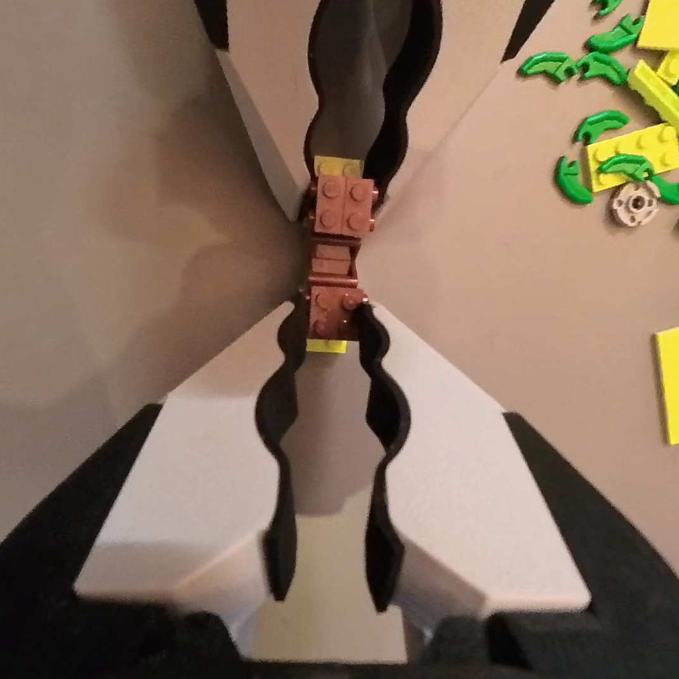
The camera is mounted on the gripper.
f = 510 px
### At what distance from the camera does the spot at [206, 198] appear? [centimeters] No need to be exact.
17 centimeters

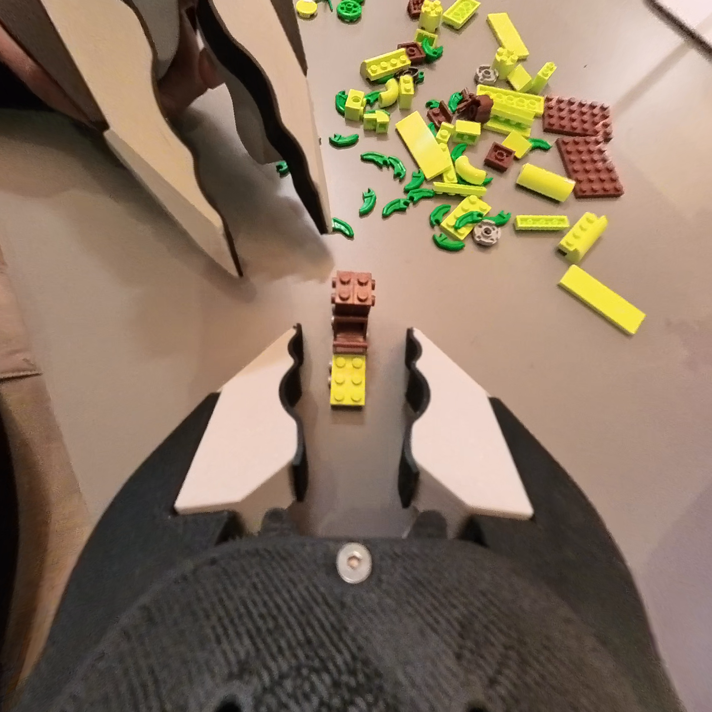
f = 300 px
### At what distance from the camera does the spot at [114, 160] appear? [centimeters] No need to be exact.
18 centimeters

